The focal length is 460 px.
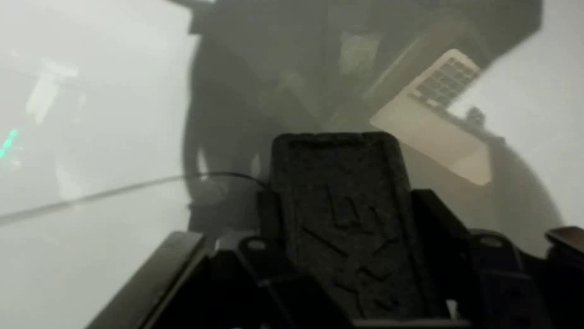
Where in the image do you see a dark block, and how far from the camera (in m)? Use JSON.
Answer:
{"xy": [353, 229], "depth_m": 0.152}

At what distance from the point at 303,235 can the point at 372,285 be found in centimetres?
2.6

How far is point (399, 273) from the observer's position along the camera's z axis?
14.5 centimetres

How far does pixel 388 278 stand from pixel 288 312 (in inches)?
2.43

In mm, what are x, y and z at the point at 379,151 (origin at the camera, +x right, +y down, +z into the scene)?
(32, -5, 173)

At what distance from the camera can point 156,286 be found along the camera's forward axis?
0.333 feet

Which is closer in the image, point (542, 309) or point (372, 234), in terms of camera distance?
point (542, 309)

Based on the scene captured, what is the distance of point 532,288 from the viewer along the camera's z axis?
102mm

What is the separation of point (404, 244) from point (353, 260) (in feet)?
0.060

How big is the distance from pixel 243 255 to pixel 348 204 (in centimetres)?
5.3

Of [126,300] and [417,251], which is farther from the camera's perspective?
[417,251]

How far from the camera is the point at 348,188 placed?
16.1 cm

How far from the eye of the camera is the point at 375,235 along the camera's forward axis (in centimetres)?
15.2

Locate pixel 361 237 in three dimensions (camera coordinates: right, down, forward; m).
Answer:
(0.022, 0.024, 0.151)

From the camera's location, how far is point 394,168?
0.167m

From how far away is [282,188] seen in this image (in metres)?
0.158

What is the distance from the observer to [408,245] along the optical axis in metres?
0.151
